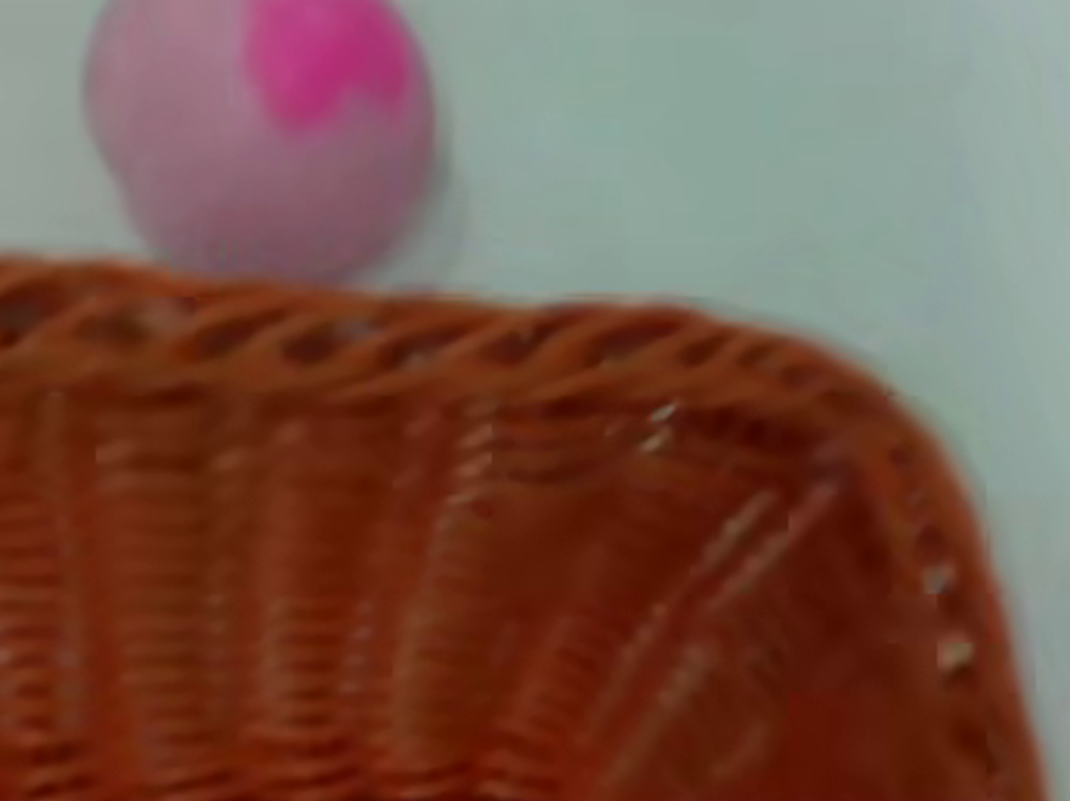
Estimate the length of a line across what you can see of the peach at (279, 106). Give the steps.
Real span ~ 6.6 cm
Endpoints: (88, 106), (434, 106)
Span in the image = 434 - 88 = 346 px
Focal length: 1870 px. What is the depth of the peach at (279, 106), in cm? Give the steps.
Depth = focal length * real span / span in the image = 1870 * 6.6 / 346 = 35.7 cm
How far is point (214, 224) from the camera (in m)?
0.351
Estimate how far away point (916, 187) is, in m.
0.435
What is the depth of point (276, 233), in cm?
35.3
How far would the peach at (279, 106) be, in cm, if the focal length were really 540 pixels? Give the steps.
Depth = focal length * real span / span in the image = 540 * 6.6 / 346 = 10.3 cm
